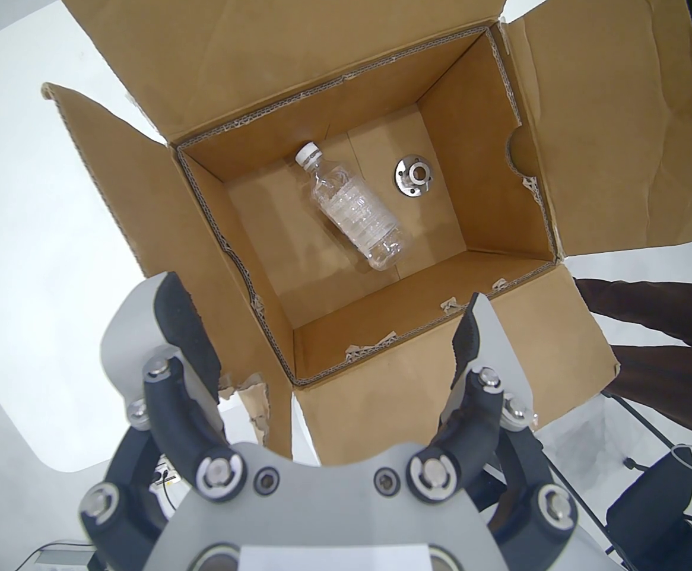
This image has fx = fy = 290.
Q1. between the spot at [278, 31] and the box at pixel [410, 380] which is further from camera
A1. The box at pixel [410, 380]

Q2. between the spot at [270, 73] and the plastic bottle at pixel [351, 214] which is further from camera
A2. The plastic bottle at pixel [351, 214]

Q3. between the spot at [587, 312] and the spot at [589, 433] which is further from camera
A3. The spot at [589, 433]

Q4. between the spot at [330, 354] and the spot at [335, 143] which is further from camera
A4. The spot at [335, 143]

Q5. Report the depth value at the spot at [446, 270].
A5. 38.9 centimeters

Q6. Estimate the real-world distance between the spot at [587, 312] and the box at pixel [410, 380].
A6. 19.1 centimeters

